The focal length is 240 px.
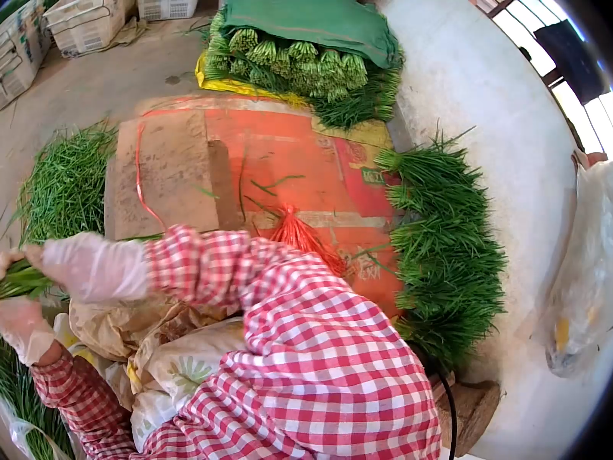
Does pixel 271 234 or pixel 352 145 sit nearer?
pixel 271 234

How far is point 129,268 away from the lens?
0.172 metres

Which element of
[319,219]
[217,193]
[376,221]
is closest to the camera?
[217,193]

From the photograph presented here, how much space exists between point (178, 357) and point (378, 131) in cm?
137.8

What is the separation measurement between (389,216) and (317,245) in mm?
455

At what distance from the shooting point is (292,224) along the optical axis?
0.836 meters

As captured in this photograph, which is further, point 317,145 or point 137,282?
point 317,145

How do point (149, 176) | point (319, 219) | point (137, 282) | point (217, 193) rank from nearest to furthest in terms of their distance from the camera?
point (137, 282)
point (149, 176)
point (217, 193)
point (319, 219)

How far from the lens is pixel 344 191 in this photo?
3.349 feet

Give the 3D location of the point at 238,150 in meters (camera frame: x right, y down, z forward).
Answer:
(-0.267, -0.318, 0.874)

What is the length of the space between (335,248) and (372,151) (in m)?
0.590

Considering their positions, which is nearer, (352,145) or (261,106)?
(261,106)

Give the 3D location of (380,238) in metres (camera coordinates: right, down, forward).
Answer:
(0.348, 0.040, 1.059)

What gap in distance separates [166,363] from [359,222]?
935mm

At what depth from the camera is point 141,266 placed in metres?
0.178

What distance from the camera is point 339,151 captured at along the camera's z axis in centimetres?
107.1

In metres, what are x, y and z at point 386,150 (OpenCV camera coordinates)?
(0.415, -0.401, 1.102)

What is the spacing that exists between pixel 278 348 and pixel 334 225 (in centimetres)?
84.4

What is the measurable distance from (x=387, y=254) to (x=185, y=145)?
952 millimetres

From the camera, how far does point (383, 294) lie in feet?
3.316

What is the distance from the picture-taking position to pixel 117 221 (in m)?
0.423

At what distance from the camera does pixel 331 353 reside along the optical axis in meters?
0.136

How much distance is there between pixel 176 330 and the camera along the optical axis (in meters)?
0.313
